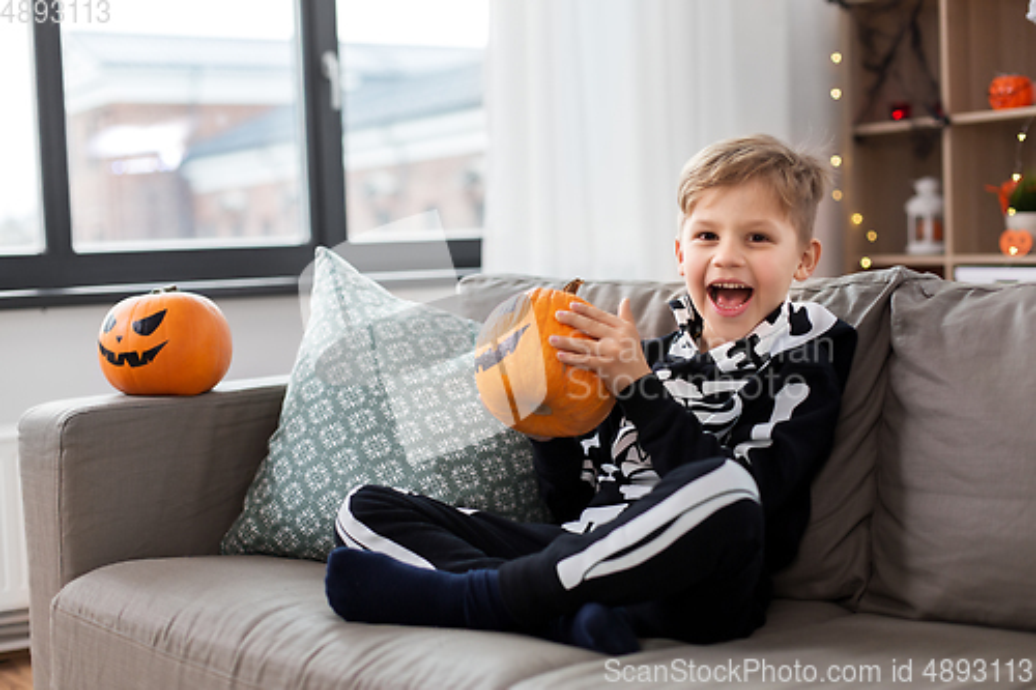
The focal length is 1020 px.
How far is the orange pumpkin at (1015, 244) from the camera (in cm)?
289.6
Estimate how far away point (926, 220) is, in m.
3.256
